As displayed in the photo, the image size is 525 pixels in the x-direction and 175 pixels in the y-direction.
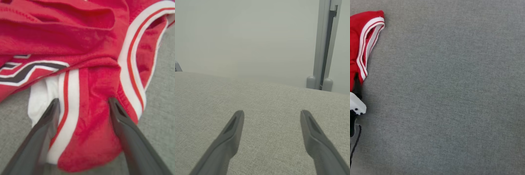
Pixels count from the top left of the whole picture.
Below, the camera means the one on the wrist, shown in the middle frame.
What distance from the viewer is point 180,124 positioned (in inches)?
9.89

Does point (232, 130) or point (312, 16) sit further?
point (312, 16)

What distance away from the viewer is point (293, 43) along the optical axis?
23.63 inches

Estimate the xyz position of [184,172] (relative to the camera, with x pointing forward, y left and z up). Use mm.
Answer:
(170, 100, -108)

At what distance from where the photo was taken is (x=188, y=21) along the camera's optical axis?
0.811 meters

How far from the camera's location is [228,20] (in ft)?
2.277

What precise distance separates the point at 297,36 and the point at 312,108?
0.410 m

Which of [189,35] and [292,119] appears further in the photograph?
[189,35]

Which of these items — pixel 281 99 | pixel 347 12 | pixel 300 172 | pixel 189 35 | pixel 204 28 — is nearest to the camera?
pixel 300 172

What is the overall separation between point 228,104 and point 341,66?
18.85 inches

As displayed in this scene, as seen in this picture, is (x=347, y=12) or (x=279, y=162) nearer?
(x=279, y=162)

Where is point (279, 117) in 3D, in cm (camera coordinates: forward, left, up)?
(23.8, -2.9, -5.3)

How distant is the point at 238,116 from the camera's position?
0.094 metres

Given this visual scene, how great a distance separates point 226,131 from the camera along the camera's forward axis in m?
0.082

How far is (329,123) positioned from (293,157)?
0.089m

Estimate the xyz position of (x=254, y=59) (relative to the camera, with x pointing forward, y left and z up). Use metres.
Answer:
(0.741, 0.042, 0.141)

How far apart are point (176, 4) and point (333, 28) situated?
0.796 m

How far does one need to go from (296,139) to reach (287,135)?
0.048 ft

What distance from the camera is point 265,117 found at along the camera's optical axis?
0.792ft

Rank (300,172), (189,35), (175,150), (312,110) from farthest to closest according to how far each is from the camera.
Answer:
(189,35)
(312,110)
(175,150)
(300,172)

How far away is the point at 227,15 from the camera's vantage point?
68.2 centimetres

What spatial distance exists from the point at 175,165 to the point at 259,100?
17.7cm

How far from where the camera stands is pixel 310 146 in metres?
0.078
